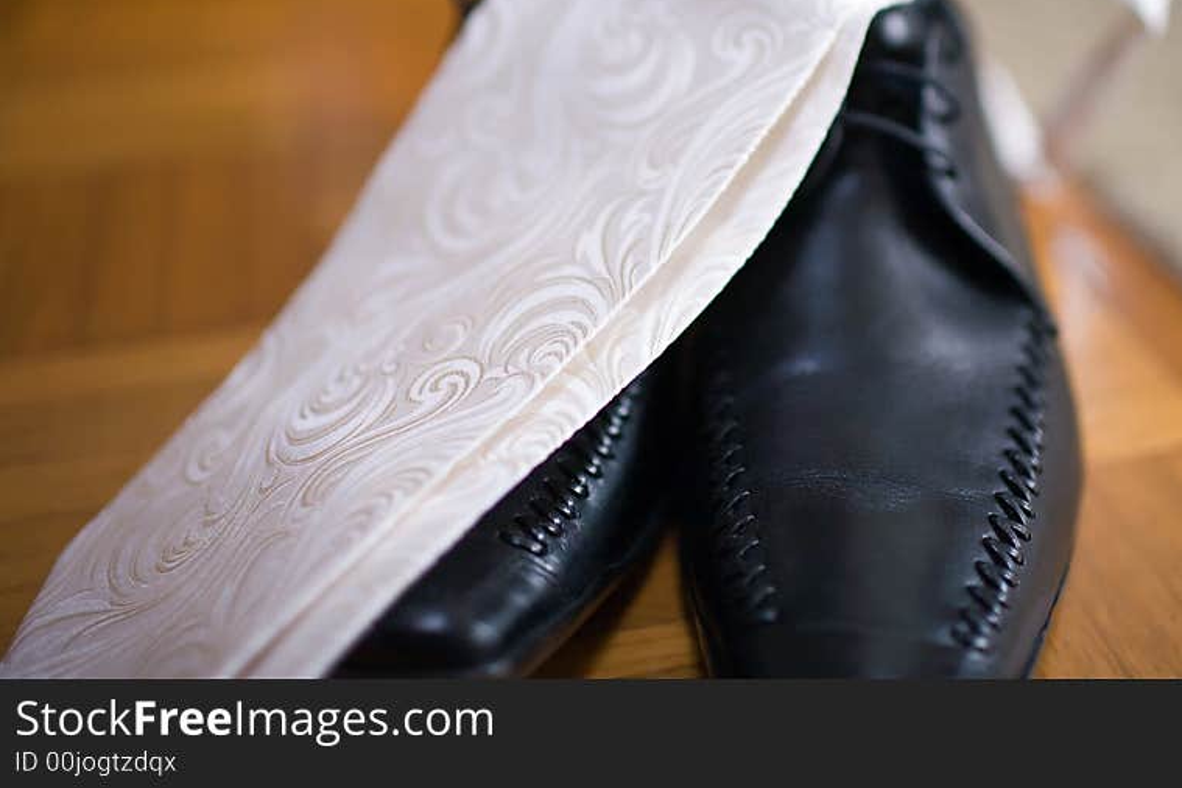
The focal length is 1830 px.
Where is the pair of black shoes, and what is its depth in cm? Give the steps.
Location: (818, 429)
Edges: (338, 671), (1017, 223)
Span in pixels = sqrt((1017 - 338)**2 + (671 - 223)**2) = 813 px
True span ~ 23.1 cm
Depth = focal length * true span / span in pixels = 1830 * 23.1 / 813 = 52.0 cm
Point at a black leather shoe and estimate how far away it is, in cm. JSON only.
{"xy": [539, 517], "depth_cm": 50.1}
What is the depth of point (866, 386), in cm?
52.5
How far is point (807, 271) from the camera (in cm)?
55.4
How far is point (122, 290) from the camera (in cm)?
70.1
